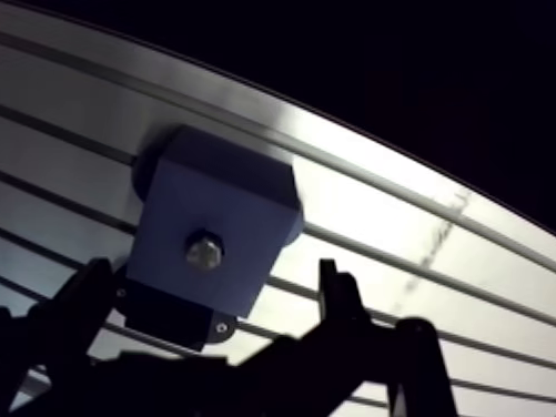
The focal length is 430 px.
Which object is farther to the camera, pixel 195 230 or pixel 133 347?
pixel 133 347

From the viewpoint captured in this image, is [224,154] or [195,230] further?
[224,154]

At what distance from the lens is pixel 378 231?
29.5 cm

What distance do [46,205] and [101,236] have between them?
50 mm

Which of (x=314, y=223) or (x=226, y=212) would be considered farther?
(x=314, y=223)

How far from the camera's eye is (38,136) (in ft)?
0.856

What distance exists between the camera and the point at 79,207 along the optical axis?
11.34 inches

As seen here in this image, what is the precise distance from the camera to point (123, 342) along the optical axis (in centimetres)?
33.7

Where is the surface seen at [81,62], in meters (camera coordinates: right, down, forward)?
(-0.129, -0.096, 0.246)

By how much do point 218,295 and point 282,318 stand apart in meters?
0.110

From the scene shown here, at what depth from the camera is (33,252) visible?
0.300 metres

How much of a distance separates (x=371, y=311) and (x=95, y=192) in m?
0.229

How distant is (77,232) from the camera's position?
293mm

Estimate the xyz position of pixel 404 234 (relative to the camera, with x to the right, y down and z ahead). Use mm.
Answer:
(91, 19, 297)

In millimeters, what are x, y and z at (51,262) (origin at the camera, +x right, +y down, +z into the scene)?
(-181, 42, 304)

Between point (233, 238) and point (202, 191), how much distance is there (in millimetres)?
30

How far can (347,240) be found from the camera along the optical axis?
305 millimetres

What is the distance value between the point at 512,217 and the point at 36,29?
1.209ft

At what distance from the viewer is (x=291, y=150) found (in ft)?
0.898

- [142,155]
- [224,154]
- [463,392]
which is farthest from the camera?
[463,392]

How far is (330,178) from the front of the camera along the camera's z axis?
27.8 centimetres

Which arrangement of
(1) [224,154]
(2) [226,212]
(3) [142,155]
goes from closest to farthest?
(2) [226,212] < (1) [224,154] < (3) [142,155]
